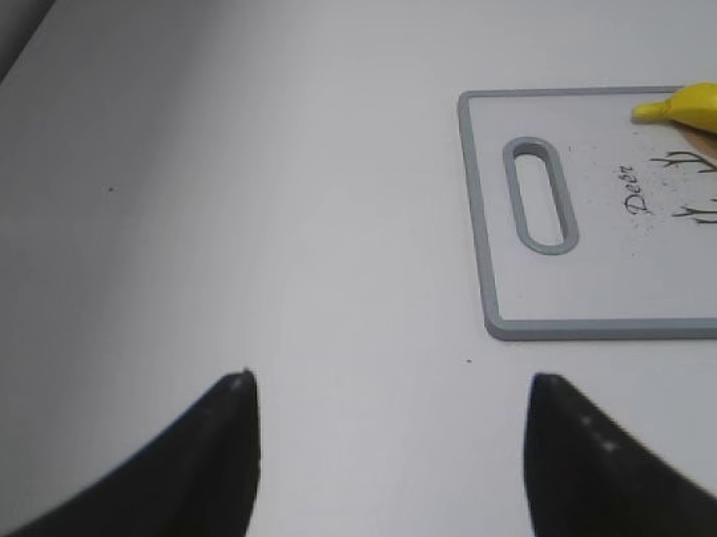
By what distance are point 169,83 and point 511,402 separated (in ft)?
1.26

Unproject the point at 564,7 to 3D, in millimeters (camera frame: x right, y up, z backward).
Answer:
(190, 241, -593)

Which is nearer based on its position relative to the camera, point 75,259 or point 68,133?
point 75,259

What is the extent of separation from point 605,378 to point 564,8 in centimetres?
38.0

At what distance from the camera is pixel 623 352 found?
0.38 metres

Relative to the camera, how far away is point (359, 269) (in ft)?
1.38

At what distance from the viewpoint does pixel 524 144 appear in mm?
478

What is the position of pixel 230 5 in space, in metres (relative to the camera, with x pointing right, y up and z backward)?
(-0.121, 0.249, -0.619)

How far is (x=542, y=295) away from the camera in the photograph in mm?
395

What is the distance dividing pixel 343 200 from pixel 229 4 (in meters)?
0.28

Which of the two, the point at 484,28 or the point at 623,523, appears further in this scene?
the point at 484,28

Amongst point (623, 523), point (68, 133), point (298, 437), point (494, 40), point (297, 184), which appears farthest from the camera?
point (494, 40)

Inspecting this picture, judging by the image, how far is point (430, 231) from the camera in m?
0.44

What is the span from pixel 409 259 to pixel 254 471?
0.32m

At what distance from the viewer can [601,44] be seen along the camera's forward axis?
0.56m

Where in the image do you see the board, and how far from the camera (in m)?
(495, 217), 0.436 m

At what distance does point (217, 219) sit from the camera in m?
0.45

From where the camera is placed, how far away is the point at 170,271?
0.43 meters
